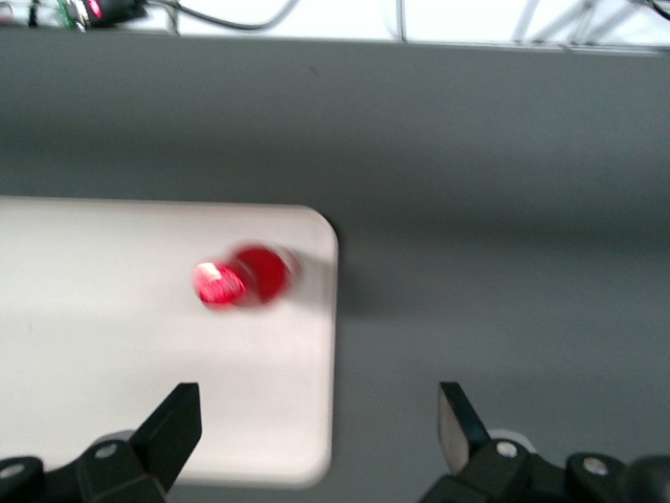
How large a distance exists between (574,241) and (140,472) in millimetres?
424

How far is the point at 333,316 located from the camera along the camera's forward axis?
402 mm

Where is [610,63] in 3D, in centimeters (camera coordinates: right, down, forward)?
(27.6, -19.2, 40.7)

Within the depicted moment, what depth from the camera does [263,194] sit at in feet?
1.330

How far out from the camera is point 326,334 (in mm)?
401

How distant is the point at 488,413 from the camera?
39.7cm

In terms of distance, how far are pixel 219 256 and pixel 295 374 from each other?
14.0 cm

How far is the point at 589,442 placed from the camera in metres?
0.395

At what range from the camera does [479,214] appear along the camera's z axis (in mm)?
403

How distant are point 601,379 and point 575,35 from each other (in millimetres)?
357

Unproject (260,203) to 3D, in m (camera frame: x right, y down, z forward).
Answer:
(-0.080, -0.048, 0.405)

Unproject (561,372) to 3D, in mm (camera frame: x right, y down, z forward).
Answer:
(220, 120, 397)

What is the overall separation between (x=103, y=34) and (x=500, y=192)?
0.435m

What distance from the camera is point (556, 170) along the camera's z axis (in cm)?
40.4

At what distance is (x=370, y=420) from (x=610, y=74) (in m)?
0.426

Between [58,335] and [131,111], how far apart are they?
0.239 metres

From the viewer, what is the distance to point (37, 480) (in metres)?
0.091

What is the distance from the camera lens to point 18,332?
40.3 centimetres
